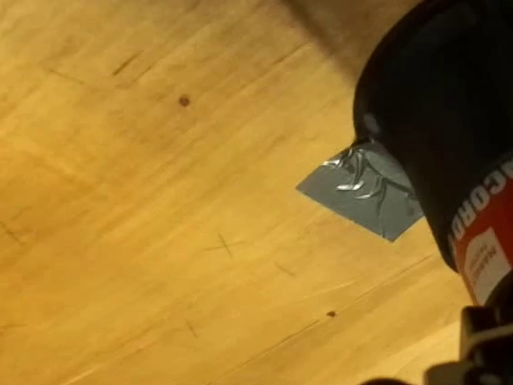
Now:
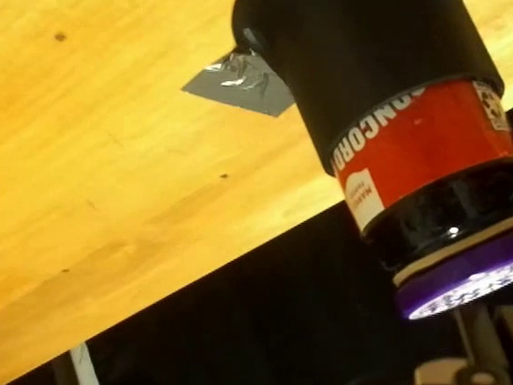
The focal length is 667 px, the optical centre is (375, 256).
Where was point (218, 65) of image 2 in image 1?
[336, 161]
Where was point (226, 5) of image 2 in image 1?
[349, 84]
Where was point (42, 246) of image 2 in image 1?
[136, 375]
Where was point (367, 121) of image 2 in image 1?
[493, 176]
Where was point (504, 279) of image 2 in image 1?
out of view
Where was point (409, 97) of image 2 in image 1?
out of view
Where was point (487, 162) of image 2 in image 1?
out of view
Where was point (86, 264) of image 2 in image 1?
out of view
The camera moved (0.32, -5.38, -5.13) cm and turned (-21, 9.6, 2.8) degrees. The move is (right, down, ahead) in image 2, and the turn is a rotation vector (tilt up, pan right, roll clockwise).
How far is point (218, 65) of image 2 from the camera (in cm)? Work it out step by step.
Same point in image 1: (336, 161)
Lens distortion: small
With the camera's turn undone = (336, 161) rotated by (21, -9.6, -2.8) degrees = (195, -117)
Disparity in y = -117 - 65 = -182 px
Pixels from centre = -117 - 256 = -373 px
Depth = (focal length * move down - pixels from centre * move ahead) / disparity = (667 * (-5.38) - (-373) * (-5.13)) / (-182) = (-3588.46 - 1913.49) / (-182) = -5501.95 / (-182) = 30.2 cm
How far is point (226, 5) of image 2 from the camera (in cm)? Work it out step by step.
Same point in image 1: (349, 84)
Lens distortion: small
With the camera's turn undone = (349, 84) rotated by (21, -9.6, -2.8) degrees = (201, -223)
Disparity in y = -223 - 5 = -228 px
Pixels from centre = -223 - 256 = -479 px
Depth = (focal length * move down - pixels from centre * move ahead) / disparity = (667 * (-5.38) - (-479) * (-5.13)) / (-228) = (-3588.46 - 2457.27) / (-228) = -6045.73 / (-228) = 26.5 cm
